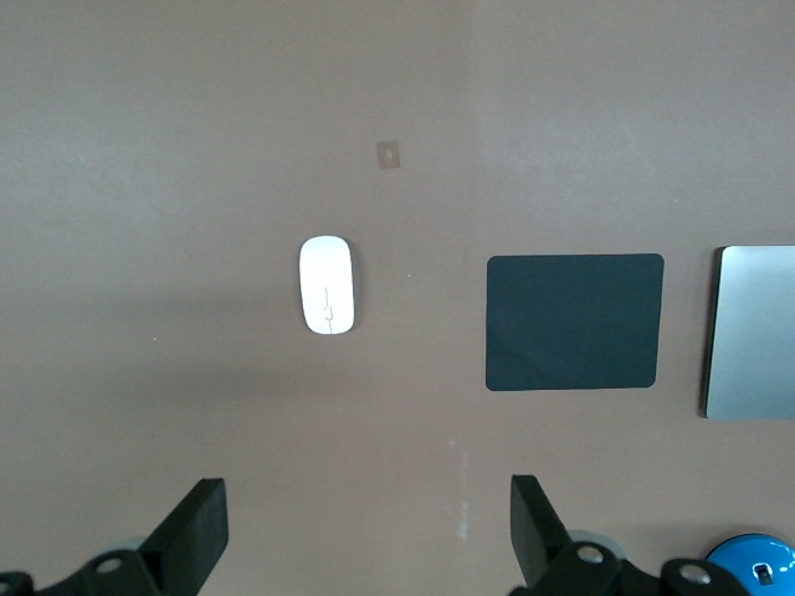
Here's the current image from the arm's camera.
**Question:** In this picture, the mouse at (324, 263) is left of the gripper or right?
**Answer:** Left.

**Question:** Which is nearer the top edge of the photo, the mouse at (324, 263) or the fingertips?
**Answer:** The mouse at (324, 263).

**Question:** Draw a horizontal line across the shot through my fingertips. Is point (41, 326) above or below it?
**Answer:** Above.

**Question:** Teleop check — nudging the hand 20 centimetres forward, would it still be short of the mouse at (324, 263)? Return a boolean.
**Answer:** True

